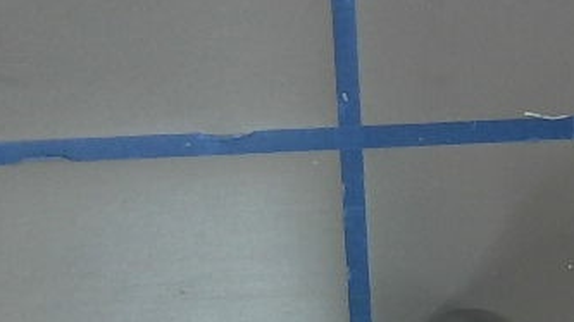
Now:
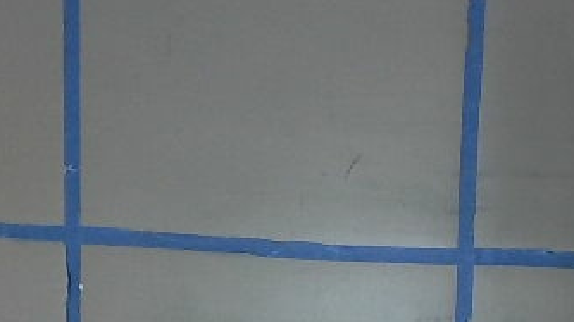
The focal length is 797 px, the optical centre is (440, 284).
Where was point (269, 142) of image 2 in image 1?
out of view
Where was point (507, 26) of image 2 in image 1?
out of view
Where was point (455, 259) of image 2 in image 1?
out of view
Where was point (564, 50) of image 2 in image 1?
out of view
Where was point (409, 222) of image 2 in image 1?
out of view
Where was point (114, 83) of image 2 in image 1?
out of view
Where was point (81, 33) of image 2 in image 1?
out of view
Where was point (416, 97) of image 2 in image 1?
out of view
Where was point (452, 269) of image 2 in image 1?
out of view
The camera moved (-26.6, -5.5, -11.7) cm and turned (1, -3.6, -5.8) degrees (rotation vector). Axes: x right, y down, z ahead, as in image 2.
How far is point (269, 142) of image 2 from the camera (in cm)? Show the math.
In image 1: out of view, so can't triangulate
Depth ≈ 47.4 cm
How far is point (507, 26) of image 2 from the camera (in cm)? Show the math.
In image 1: out of view, so can't triangulate
Depth ≈ 45.8 cm
